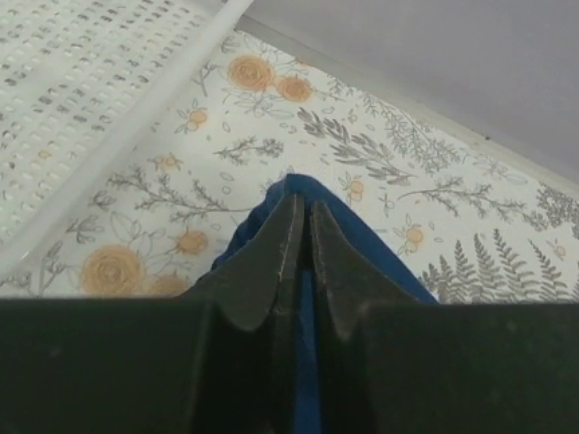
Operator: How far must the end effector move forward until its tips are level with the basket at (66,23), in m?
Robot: The basket at (66,23): 0.28 metres.
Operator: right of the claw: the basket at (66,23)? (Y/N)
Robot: N
